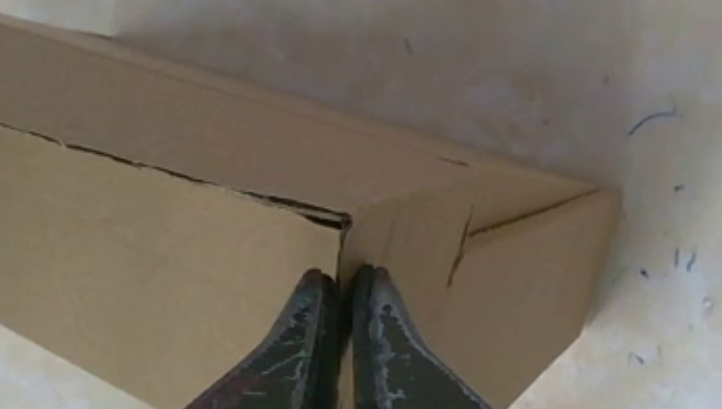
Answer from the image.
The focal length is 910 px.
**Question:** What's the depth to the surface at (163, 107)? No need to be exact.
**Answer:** ~20 centimetres

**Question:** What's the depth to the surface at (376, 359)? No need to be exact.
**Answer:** ~10 centimetres

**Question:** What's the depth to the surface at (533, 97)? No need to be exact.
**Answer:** ~36 centimetres

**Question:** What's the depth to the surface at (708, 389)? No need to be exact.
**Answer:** ~34 centimetres

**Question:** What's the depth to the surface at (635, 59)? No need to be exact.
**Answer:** ~34 centimetres

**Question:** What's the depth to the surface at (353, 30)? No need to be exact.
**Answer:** ~39 centimetres

